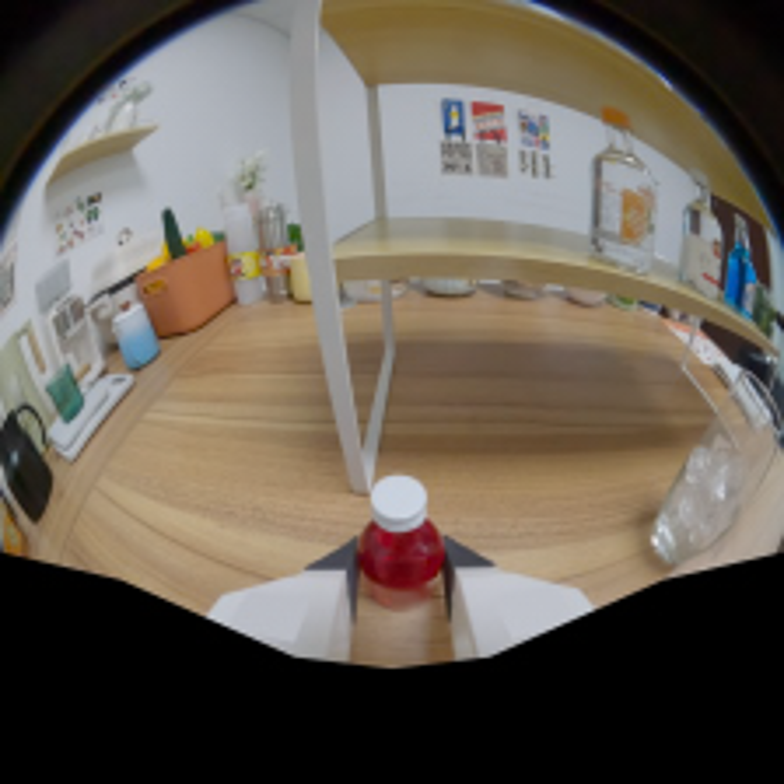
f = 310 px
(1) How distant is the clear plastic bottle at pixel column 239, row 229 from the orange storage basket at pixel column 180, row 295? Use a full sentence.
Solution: The vector from the orange storage basket at pixel column 180, row 295 to the clear plastic bottle at pixel column 239, row 229 has a length of 0.172 m.
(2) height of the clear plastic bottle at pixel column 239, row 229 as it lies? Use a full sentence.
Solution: As it sits, the clear plastic bottle at pixel column 239, row 229 is 0.205 m tall.
